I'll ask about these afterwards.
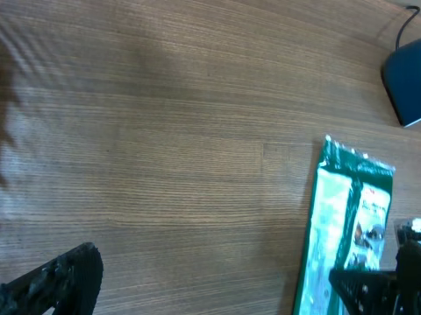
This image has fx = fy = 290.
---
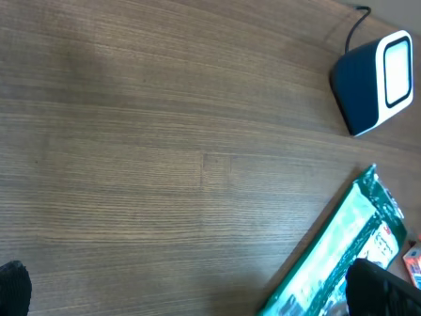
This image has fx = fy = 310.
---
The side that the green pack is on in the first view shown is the right.
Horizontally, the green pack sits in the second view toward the right.
